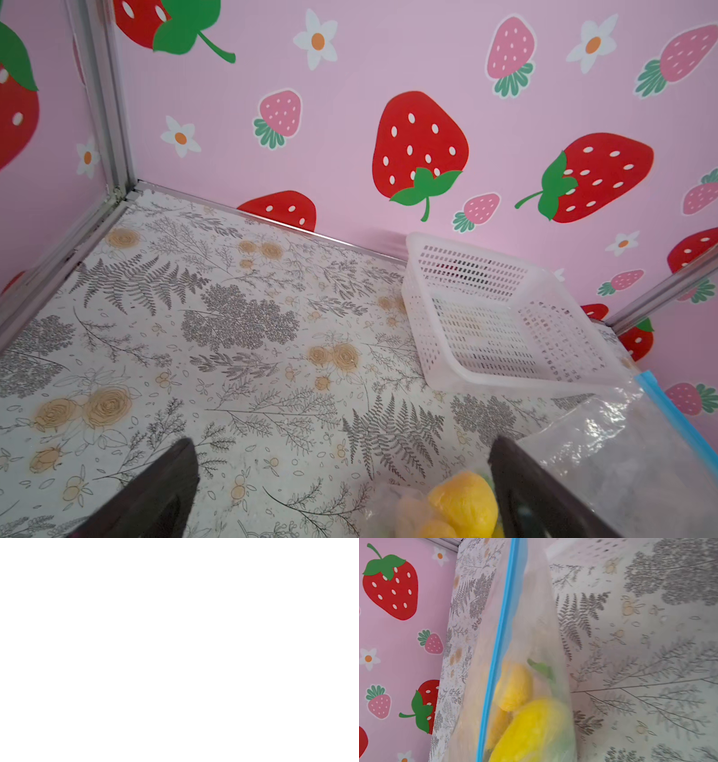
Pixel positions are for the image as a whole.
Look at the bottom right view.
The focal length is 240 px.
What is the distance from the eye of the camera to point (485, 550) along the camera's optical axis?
1.951 ft

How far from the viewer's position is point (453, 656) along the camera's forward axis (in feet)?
2.057

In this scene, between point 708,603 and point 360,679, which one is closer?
point 708,603

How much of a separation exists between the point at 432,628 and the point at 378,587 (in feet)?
0.659

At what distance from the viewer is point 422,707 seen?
2.251 ft

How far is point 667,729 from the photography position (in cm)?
24.7

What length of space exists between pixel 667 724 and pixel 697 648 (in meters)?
0.067

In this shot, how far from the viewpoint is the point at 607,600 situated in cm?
31.9

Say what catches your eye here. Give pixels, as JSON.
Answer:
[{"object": "zipper", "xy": [501, 622]}, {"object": "bag", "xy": [543, 677]}]

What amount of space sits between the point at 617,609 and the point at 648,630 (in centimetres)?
4.4

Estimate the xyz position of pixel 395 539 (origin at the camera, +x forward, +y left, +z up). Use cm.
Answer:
(66.6, 44.5, 32.6)

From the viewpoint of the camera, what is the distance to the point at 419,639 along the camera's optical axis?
0.696 m

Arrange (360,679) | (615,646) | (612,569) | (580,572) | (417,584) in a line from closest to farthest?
(615,646) < (612,569) < (580,572) < (360,679) < (417,584)

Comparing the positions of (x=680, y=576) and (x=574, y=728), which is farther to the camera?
(x=574, y=728)

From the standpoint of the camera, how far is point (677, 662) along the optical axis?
254 mm

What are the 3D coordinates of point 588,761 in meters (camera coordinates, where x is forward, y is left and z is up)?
(0.291, -0.053, -0.121)

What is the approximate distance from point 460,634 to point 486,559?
190 mm

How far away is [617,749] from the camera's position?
0.272 meters
